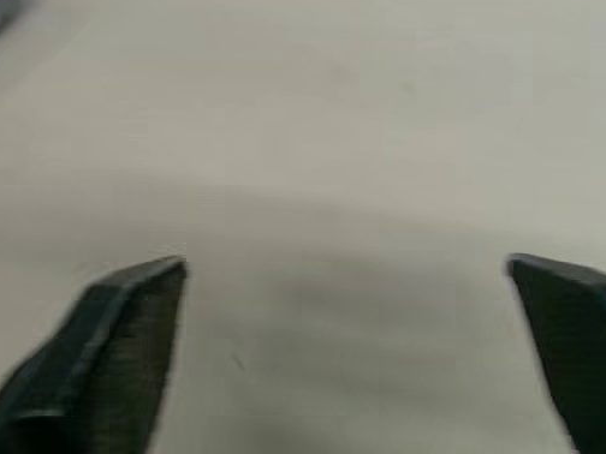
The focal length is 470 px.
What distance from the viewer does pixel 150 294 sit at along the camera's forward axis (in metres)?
0.078

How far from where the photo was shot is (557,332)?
82mm

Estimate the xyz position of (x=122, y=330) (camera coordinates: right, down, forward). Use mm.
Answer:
(-26, 15, 66)

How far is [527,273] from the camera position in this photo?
0.306ft

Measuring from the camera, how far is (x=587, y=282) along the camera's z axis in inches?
2.91

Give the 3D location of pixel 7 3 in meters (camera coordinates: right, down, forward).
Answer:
(-0.164, -0.124, 0.260)

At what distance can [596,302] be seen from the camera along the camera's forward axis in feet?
0.233

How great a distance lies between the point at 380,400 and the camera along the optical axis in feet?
0.359

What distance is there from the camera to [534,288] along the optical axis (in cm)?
9.1

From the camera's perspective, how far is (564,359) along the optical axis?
3.16 inches

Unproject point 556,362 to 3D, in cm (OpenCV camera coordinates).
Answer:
(4.6, 2.4, 8.3)

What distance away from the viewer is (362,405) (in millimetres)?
110
